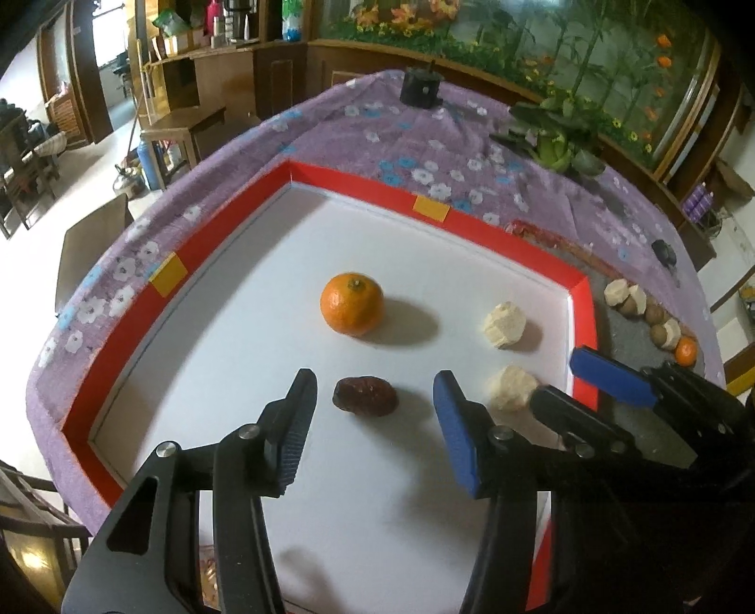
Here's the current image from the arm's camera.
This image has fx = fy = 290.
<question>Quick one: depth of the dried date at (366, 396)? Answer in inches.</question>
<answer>~5.0 inches.</answer>
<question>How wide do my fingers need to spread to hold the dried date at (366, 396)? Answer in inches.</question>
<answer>~0.8 inches.</answer>
